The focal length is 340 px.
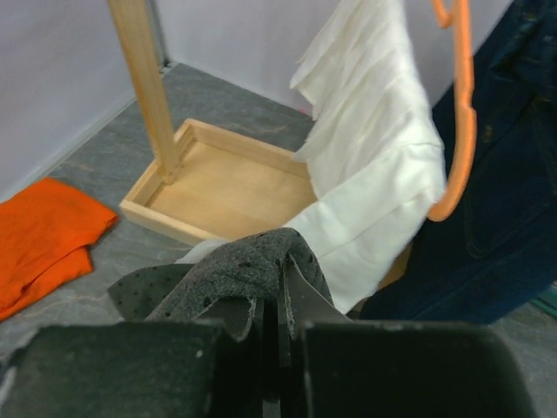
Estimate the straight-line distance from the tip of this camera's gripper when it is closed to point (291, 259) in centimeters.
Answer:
2.3

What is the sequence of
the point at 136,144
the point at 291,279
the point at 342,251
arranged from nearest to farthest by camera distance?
the point at 291,279, the point at 342,251, the point at 136,144

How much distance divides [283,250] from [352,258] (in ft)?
0.68

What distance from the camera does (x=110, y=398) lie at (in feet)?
0.10

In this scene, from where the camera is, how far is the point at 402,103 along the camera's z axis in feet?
0.99

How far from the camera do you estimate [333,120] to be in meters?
0.42

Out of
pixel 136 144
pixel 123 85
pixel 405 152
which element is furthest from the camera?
pixel 123 85

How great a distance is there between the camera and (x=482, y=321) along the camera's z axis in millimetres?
318

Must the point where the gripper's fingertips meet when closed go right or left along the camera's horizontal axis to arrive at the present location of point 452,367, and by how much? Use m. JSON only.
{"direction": "right", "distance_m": 0.018}

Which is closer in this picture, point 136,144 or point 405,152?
point 405,152

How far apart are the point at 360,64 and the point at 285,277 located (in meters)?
0.34

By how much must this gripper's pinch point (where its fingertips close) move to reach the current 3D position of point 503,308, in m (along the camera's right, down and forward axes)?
(0.202, 0.066, 0.148)

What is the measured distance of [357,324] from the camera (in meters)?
0.04

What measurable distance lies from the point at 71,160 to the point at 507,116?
74.3cm

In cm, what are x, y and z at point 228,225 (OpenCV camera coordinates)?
(-8.9, 2.8, 62.6)

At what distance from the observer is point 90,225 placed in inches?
23.31

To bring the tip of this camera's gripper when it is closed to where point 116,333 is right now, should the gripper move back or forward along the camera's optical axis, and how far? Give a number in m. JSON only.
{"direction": "back", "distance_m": 0.115}

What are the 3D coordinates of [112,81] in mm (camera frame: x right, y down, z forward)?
(-389, -305, 799)

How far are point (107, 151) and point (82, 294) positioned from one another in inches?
12.07

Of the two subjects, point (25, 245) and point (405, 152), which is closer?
point (405, 152)

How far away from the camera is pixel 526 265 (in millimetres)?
266

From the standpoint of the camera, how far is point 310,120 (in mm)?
793

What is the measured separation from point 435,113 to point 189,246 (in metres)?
0.47

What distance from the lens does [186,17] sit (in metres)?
0.79

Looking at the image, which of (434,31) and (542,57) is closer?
(542,57)

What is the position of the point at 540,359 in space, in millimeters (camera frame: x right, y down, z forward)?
(419, 238, 537)

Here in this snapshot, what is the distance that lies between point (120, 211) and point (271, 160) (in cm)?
30.9
